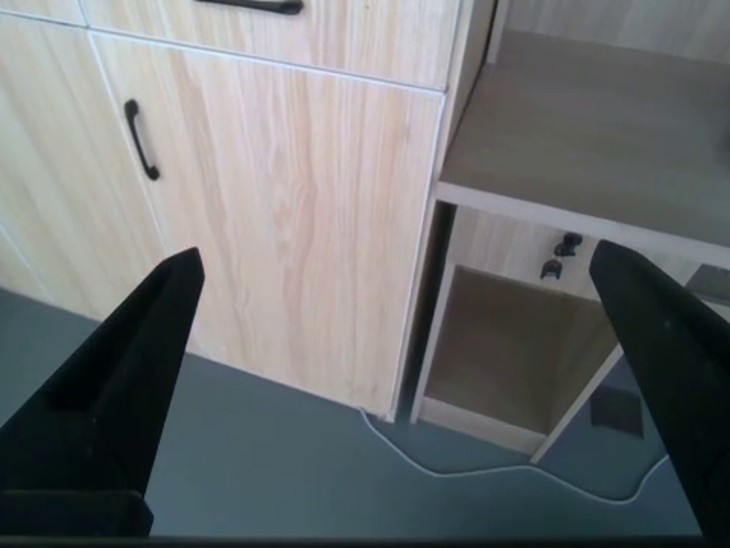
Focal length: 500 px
> Which sits further from the lens, the cabinet door at pixel <288, 198> or the spot at pixel <467, 338>?
the spot at pixel <467, 338>
> How much more distant from the viewpoint is the spot at pixel <193, 522> than the spot at pixel <107, 419> in inches?
approximately 33.2 inches
> How far does the camera sit from the spot at pixel <380, 146> in inches?
approximately 22.3 inches
> how far apart the spot at pixel <380, 146> and the cabinet door at pixel <288, 198>
[inches]
approximately 6.3 inches
> How much distance separates the camera from the spot at pixel <414, 448> in inches?
approximately 40.8 inches
> Tell me the distance between the camera and the spot at pixel <213, 117>. [inches]
approximately 23.8 inches
> Guess how far the spot at pixel <250, 312> is from the lens. [inches]
approximately 34.9 inches
